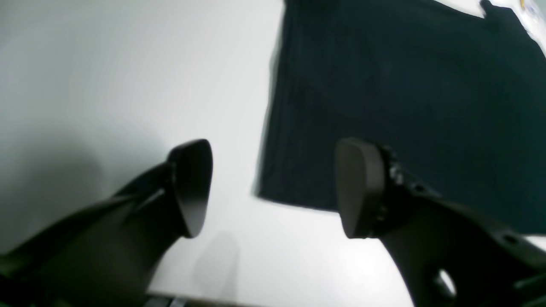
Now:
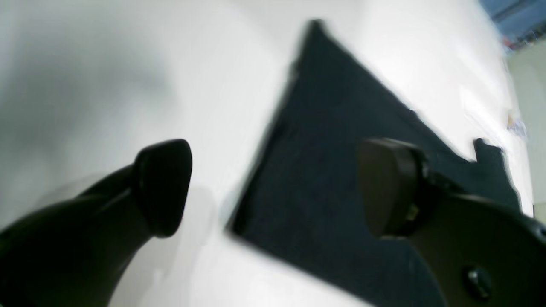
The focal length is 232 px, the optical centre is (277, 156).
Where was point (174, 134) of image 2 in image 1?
[225, 49]
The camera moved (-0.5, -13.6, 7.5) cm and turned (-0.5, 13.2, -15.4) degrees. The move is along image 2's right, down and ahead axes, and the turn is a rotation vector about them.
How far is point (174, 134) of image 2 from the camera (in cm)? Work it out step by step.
Same point in image 1: (225, 49)
Lens distortion: small
Corrected for the turn = (225, 49) rotated by (0.5, -13.2, 15.4) degrees = (199, 21)
Shift in y = 21 - 134 = -113 px
Pixels from centre = 21 - 156 = -135 px
Depth = (focal length * move down - pixels from centre * move ahead) / shift = (232 * (-13.6) - (-135) * 7.5) / (-113) = (-3155.2 - (-1012.5)) / (-113) = -2142.7 / (-113) = 19.0 cm
